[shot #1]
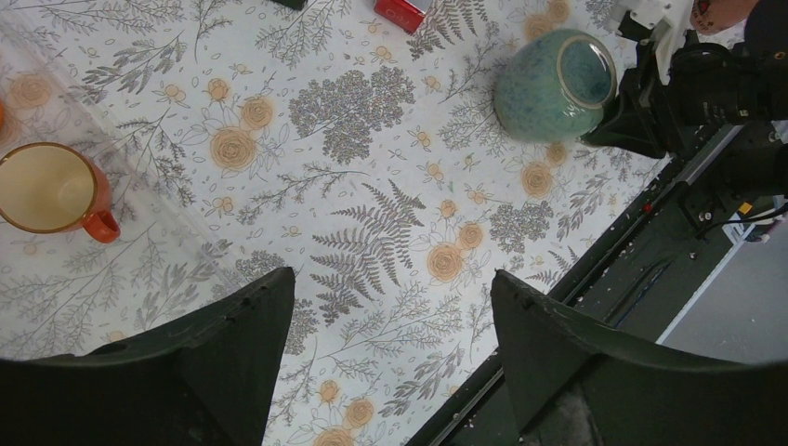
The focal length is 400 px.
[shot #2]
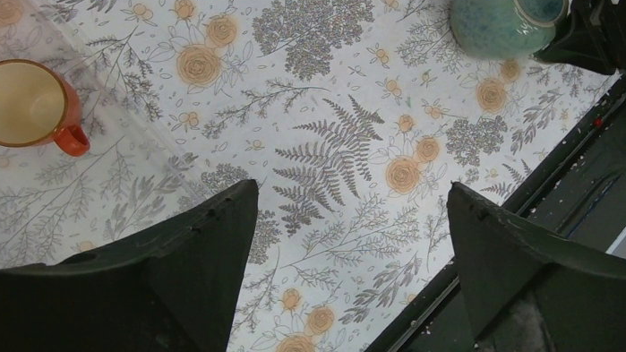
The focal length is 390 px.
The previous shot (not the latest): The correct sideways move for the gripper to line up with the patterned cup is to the right.
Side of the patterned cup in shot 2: right.
